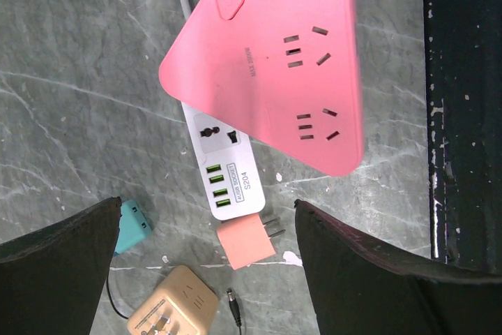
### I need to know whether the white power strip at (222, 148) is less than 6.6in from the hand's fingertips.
yes

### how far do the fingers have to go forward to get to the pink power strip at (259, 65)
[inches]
about 2.6in

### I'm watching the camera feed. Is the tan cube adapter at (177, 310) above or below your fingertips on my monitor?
below

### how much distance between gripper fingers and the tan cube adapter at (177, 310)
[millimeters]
about 145mm

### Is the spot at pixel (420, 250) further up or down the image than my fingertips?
down

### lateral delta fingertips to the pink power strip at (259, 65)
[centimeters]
right 2.7cm

